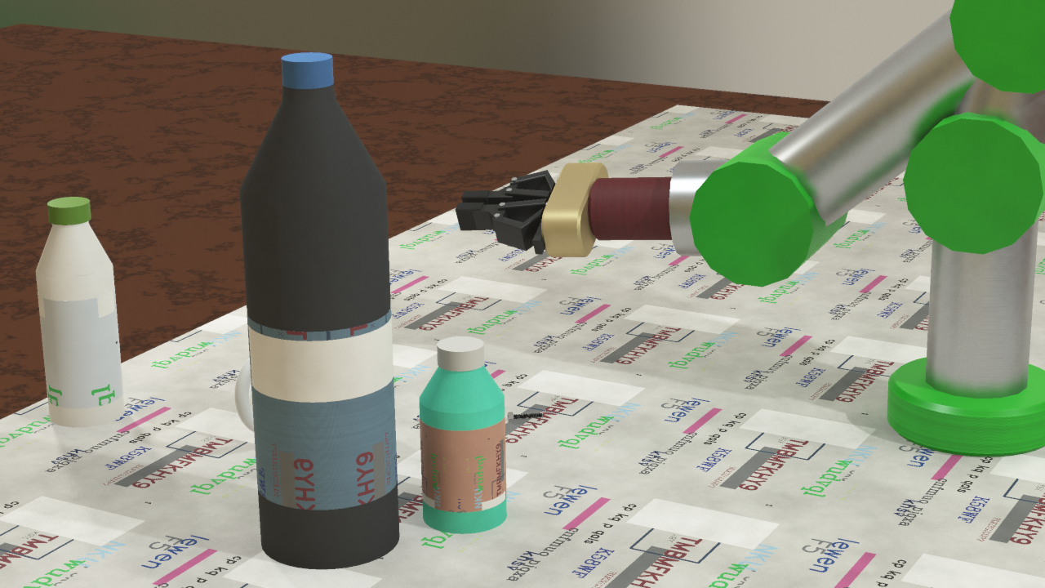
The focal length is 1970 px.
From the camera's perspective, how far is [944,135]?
1.318 metres

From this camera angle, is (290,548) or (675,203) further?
(675,203)

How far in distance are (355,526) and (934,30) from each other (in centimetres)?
51.7

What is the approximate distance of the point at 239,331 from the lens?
164.9cm

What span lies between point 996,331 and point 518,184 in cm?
39.6

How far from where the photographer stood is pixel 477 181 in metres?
5.059

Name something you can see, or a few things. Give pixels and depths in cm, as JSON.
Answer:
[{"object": "bottle", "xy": [463, 442], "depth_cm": 124.1}]

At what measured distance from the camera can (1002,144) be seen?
1304 mm

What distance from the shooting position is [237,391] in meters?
1.355

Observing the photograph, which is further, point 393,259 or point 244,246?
point 393,259

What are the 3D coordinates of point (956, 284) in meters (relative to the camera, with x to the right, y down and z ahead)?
(0.300, -0.007, 1.362)

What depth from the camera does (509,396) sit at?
1495 millimetres

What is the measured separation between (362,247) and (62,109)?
4991mm

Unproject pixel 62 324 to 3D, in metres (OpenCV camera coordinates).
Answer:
(-0.333, 0.022, 1.423)

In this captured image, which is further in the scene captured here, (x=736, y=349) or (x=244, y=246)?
(x=736, y=349)

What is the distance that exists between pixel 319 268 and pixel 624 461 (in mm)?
316

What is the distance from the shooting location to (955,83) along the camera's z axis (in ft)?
4.359

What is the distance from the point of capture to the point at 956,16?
4.239 feet
